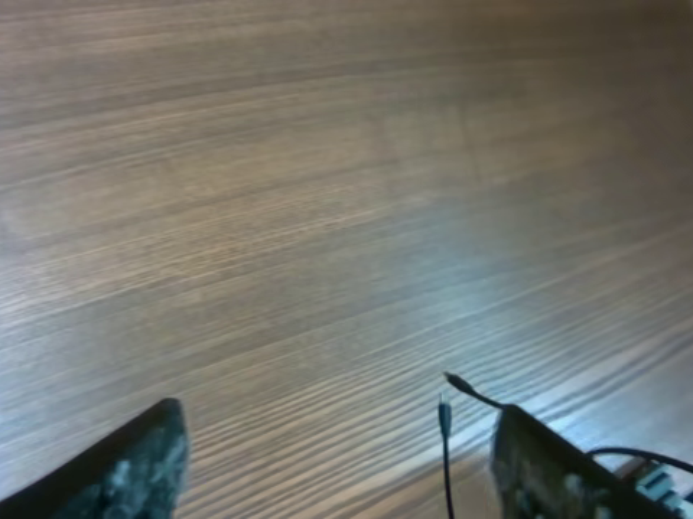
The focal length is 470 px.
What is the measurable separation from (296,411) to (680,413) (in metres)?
0.464

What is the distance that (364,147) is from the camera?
471 mm

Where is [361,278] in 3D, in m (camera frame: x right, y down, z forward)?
(0.014, 0.018, 0.446)

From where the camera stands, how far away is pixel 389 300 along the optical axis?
45.1 centimetres

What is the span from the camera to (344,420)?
417mm

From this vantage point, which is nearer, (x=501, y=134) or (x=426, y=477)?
(x=426, y=477)

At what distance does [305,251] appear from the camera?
17.01 inches

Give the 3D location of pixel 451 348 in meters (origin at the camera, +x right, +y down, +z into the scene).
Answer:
(0.104, 0.088, 0.463)

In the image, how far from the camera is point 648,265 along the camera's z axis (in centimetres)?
57.0

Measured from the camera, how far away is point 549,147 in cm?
55.2

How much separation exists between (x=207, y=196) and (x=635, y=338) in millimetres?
503

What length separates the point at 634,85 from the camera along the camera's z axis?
2.032 ft

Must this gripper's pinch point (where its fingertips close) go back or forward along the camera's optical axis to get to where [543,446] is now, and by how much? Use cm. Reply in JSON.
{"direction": "back", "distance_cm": 2.1}

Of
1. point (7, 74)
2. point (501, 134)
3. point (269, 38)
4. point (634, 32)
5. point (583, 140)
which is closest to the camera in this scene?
point (7, 74)

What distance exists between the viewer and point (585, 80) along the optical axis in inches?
23.28

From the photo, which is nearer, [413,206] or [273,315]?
[273,315]

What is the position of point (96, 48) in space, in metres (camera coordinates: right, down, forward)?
(-0.217, -0.184, 0.403)

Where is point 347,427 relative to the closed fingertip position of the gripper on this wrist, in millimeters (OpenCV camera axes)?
(2, 116, 321)

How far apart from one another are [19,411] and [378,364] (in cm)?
28.8

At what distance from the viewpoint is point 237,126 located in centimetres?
43.2

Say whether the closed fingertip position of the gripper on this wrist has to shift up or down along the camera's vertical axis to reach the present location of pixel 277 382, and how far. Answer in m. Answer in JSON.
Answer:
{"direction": "down", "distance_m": 0.073}

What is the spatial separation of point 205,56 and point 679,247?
605 millimetres

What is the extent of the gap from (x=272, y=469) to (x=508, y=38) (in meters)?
0.541

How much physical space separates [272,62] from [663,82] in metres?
0.545

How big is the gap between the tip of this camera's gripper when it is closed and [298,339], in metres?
0.326

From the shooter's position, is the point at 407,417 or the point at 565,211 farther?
the point at 565,211

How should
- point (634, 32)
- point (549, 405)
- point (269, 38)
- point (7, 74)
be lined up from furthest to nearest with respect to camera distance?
1. point (634, 32)
2. point (549, 405)
3. point (269, 38)
4. point (7, 74)
